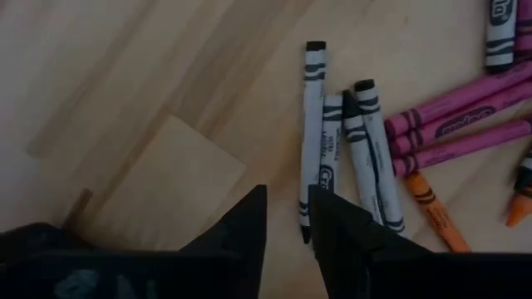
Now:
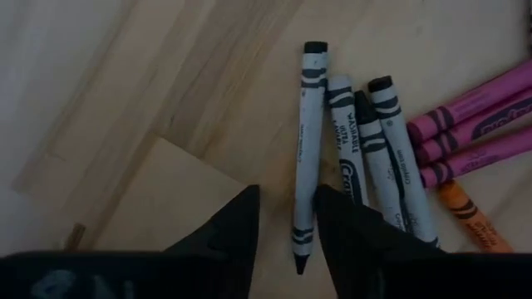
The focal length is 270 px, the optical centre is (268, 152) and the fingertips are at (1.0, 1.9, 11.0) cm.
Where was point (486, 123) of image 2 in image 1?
[447, 125]
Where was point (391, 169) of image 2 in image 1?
[369, 158]
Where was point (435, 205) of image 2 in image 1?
[403, 191]
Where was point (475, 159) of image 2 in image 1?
[436, 155]
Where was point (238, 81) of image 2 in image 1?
[247, 71]
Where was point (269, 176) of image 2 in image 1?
[269, 155]
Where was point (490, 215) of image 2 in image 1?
[445, 203]
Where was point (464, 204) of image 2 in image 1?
[425, 192]
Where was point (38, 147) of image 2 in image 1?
[54, 117]
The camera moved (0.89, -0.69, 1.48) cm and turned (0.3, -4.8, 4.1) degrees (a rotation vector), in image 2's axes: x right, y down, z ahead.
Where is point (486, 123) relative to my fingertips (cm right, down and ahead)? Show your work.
Same point in image 1: (447, 125)
Lens distortion: small
Without the rotation = (447, 125) rotated by (-0.3, 4.8, -4.1) degrees = (479, 110)
Parallax in y = 110 - 123 = -13 px
Pixels from centre = 110 - 152 = -42 px
Depth = (focal length × move down - pixels from centre × move ahead) / parallax = (270 × (-0.69) - (-42) × 1.48) / (-13) = (-186.3 - (-62.16)) / (-13) = -124.14 / (-13) = 9.5 cm
Right of the camera = (x - centre x) × depth / focal length = (486 - 268) × 9.5 / 270 = 7.7 cm
Down from the camera = (y - centre y) × depth / focal length = (123 - 152) × 9.5 / 270 = -1.0 cm
Offset = (right, down, depth) - fingertips = (7.7, -1.0, 9.5) - (1.0, 1.9, 11.0) = (6.7, -2.9, -1.5) cm
Would the fingertips close on that exact spot? no
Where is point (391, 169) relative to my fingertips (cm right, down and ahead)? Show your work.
Same point in image 1: (369, 158)
Lens distortion: small
Without the rotation = (369, 158) rotated by (-0.3, 4.8, -4.1) degrees = (396, 151)
Parallax in y = 151 - 169 = -18 px
Pixels from centre = 151 - 152 = -1 px
Depth = (focal length × move down - pixels from centre × move ahead) / parallax = (270 × (-0.69) - (-1) × 1.48) / (-18) = (-186.3 - (-1.48)) / (-18) = -184.82 / (-18) = 10.3 cm
Right of the camera = (x - centre x) × depth / focal length = (391 - 268) × 10.3 / 270 = 4.7 cm
Down from the camera = (y - centre y) × depth / focal length = (169 - 152) × 10.3 / 270 = 0.6 cm
Offset = (right, down, depth) - fingertips = (4.7, 0.6, 10.3) - (1.0, 1.9, 11.0) = (3.7, -1.3, -0.7) cm
Would the fingertips close on that exact spot? maybe
